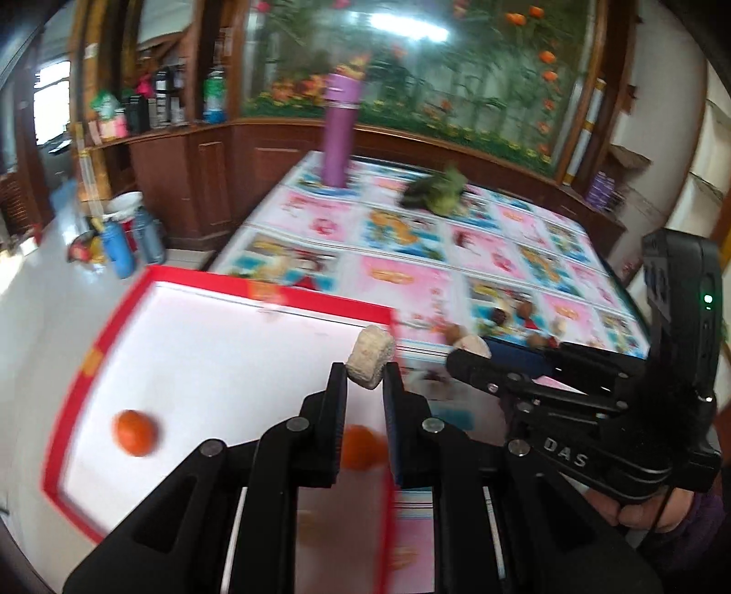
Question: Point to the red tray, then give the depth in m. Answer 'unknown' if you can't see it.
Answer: column 270, row 297, 0.249 meters

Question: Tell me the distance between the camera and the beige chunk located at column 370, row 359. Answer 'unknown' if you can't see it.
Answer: around 0.111 meters

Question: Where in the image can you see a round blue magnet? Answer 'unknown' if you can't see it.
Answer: unknown

